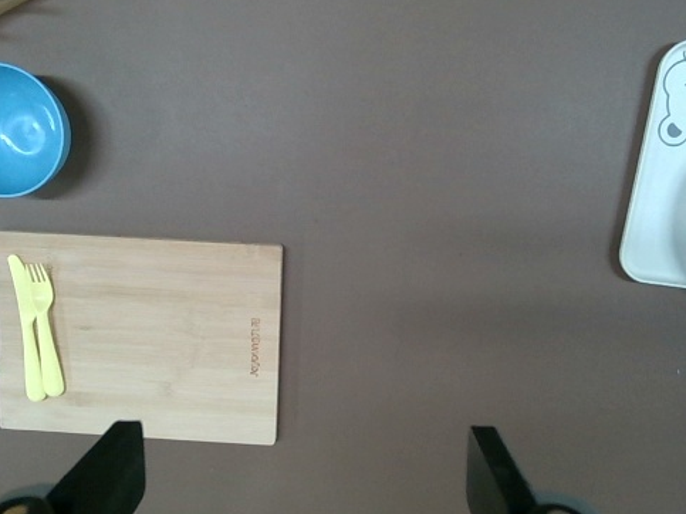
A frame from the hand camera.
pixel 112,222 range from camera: 617 mm
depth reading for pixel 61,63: 589 mm
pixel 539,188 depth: 612 mm
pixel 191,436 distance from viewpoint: 651 mm
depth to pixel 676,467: 668 mm
